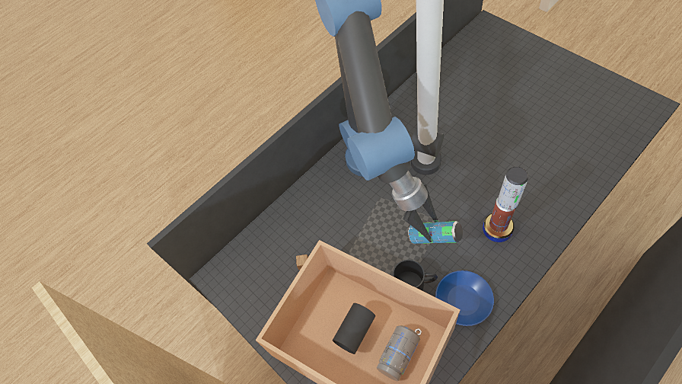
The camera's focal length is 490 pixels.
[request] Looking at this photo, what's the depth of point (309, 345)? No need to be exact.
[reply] 1.3m.
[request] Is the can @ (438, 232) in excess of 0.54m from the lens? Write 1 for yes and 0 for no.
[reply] 1
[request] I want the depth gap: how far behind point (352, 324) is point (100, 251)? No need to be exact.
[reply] 1.3m.
